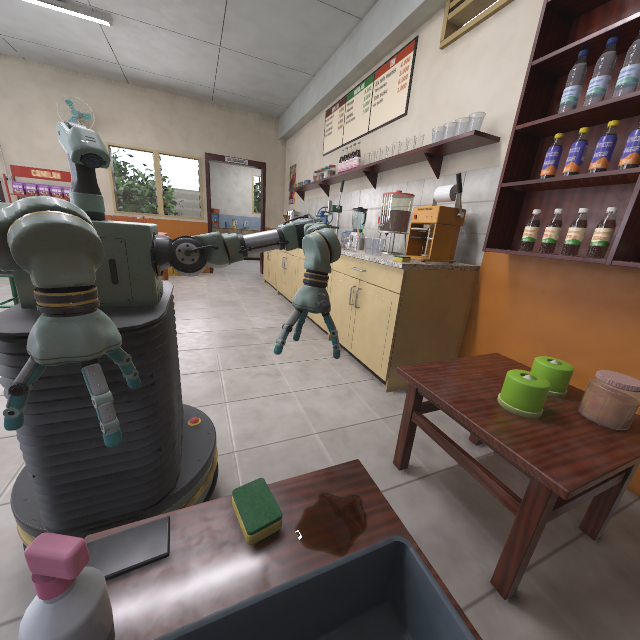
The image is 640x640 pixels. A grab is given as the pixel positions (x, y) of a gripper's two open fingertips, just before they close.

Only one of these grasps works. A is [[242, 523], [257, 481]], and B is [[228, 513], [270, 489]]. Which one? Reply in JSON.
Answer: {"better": "B", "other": "finger_hits_object"}

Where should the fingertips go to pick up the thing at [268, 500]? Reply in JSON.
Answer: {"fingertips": [[232, 524], [277, 501]]}

